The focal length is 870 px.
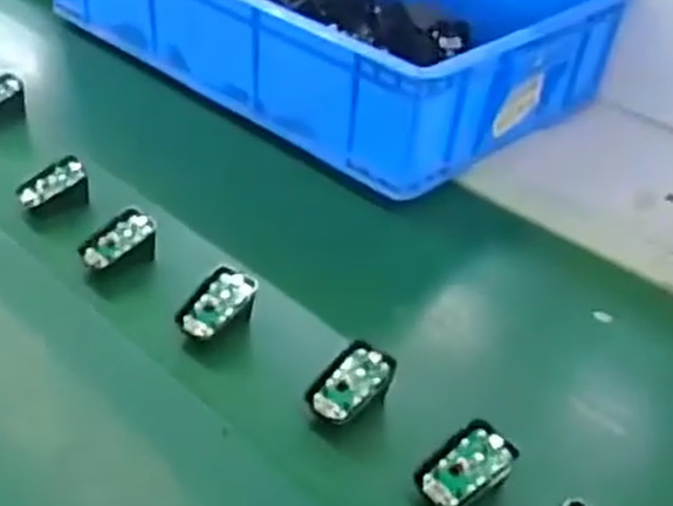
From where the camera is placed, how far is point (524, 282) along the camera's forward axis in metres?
0.974

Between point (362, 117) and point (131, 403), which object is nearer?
point (131, 403)

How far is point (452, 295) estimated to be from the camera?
1.036m

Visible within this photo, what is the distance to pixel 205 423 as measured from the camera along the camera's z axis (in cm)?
68.4

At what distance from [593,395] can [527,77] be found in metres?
0.341

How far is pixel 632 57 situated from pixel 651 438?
1.695 feet

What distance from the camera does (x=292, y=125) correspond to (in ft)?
3.062

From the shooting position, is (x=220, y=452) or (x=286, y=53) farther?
(x=286, y=53)

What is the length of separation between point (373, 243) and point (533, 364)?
241 millimetres

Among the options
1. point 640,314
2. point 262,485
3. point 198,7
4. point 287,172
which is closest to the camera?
point 262,485

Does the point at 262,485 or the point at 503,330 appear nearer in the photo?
the point at 262,485

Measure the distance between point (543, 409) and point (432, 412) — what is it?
0.142 metres

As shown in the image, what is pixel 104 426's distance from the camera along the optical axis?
2.268 ft

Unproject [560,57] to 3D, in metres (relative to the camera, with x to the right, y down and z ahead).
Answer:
(0.238, -0.208, 0.968)

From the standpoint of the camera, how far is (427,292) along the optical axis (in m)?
1.057

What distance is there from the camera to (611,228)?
2.987ft

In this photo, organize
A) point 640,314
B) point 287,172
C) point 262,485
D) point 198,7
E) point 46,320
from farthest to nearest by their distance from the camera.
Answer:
point 287,172 → point 198,7 → point 640,314 → point 46,320 → point 262,485

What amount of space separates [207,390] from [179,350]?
0.158ft

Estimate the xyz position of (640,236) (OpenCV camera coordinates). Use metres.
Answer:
(0.290, -0.016, 0.869)

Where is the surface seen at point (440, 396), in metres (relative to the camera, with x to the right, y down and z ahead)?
(0.125, 0.174, 1.071)

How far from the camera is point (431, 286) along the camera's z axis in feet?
3.453

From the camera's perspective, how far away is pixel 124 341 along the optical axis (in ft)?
2.411

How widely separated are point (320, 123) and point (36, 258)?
31.7 cm
